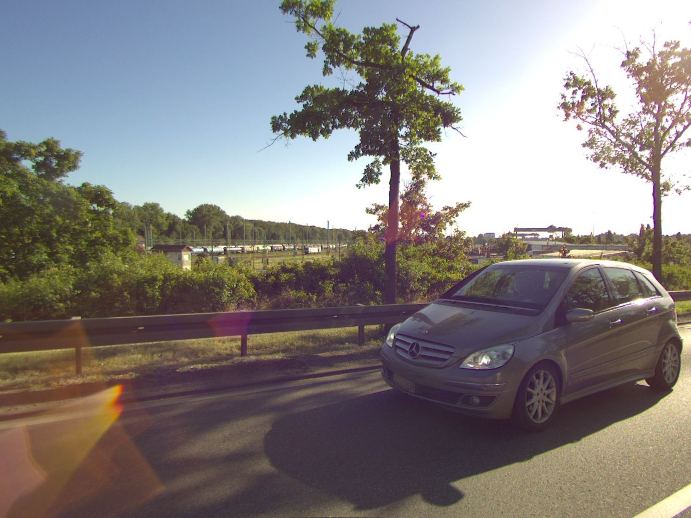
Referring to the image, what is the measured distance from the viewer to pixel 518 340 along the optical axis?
443 centimetres

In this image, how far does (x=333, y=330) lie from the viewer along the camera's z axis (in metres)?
8.06

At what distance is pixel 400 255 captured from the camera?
1246 cm

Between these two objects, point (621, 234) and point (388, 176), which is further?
point (621, 234)

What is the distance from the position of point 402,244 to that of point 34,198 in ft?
37.0

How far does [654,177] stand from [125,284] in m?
16.5

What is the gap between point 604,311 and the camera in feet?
16.1

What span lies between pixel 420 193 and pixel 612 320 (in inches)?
448

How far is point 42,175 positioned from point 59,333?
1218cm

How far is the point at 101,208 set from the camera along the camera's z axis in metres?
13.3

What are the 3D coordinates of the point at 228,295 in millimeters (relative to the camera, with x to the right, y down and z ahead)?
(-2775, 823, 10010)

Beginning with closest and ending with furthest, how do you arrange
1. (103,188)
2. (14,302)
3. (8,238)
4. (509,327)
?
(509,327) < (14,302) < (103,188) < (8,238)

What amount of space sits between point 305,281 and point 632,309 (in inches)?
306

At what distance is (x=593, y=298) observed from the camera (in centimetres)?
475

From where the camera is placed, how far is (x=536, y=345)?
176 inches

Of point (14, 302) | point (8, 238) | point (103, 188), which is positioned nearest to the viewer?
point (14, 302)

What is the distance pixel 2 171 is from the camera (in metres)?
11.9

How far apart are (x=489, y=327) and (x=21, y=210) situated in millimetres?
13039

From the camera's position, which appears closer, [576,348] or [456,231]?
[576,348]

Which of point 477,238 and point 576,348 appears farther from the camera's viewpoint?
point 477,238

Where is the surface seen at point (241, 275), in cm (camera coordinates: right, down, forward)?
(-256, 39, 1038)

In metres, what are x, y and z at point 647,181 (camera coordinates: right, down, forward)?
(10.43, -2.58, 14.93)

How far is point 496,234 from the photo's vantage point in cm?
2607
